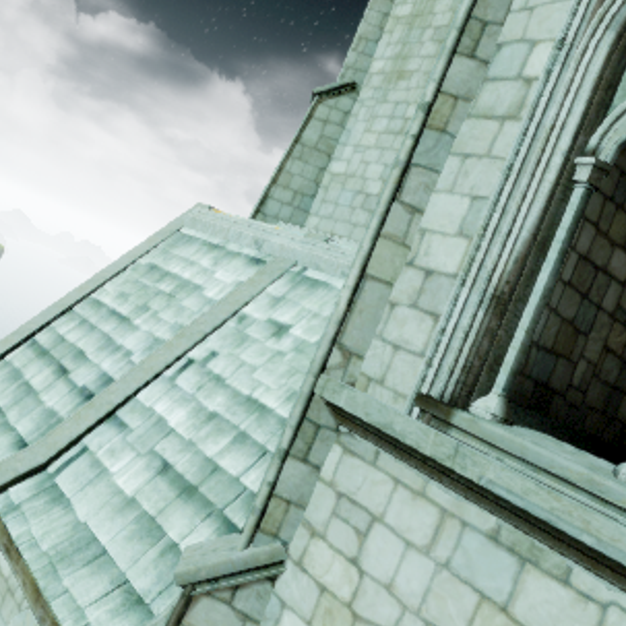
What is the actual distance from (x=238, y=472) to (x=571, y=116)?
5.80 metres

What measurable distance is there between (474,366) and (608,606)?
66.8 inches

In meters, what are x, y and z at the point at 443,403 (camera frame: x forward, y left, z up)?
(5.51, -0.93, -0.67)

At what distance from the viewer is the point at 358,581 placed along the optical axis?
18.6ft

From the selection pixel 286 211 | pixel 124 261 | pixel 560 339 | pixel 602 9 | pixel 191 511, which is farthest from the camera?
pixel 286 211

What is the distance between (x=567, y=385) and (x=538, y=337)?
101 cm

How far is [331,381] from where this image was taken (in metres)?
6.06

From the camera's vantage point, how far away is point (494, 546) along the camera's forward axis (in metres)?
5.08

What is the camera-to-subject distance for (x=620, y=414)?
9509 millimetres

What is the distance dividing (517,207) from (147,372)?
723 cm

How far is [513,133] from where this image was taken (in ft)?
19.0

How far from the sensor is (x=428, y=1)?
14.9 meters

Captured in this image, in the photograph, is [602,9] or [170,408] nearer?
[602,9]

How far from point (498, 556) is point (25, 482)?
738 centimetres

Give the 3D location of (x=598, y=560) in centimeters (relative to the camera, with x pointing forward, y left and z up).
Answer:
(461, -164, -146)

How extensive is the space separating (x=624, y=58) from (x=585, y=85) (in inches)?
13.7

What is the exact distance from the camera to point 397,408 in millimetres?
5798

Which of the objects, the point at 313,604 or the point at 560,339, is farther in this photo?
the point at 560,339

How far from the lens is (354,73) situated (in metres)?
15.5

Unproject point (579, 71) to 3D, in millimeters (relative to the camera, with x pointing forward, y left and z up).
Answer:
(5581, -2027, 1933)

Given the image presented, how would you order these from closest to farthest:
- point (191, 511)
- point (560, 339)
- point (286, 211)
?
point (560, 339), point (191, 511), point (286, 211)

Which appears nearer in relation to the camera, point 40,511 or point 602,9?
point 602,9

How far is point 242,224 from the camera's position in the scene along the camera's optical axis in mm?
14047
